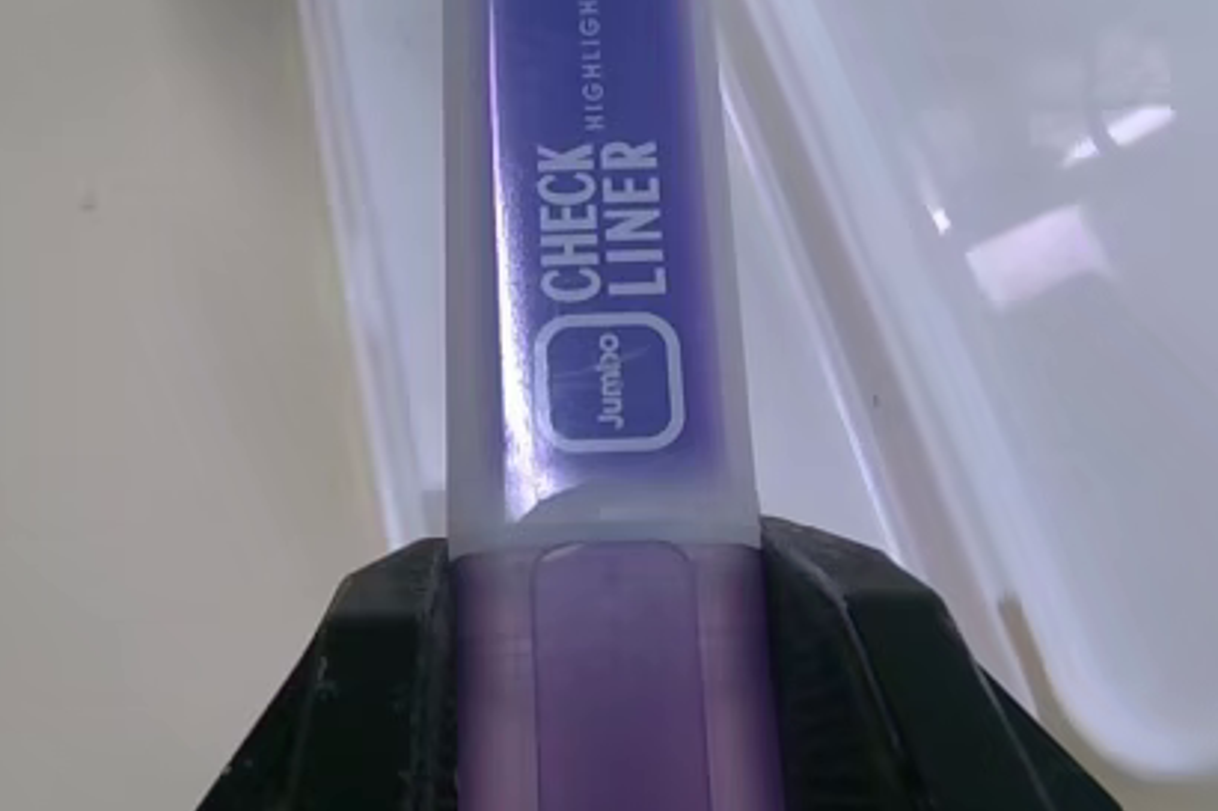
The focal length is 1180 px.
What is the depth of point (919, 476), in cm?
20.0
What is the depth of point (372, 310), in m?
0.204
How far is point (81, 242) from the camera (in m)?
0.202
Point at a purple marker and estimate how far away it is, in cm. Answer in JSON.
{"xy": [619, 785], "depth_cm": 8.3}
